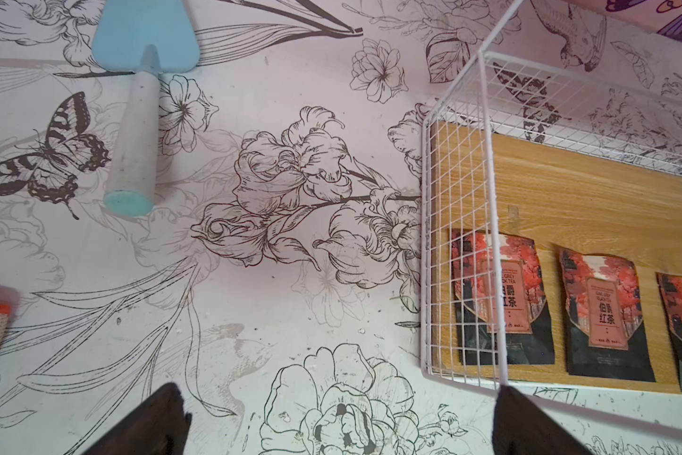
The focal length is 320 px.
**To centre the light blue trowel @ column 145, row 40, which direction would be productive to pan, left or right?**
Left

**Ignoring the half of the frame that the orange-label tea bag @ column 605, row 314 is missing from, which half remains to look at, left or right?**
Right

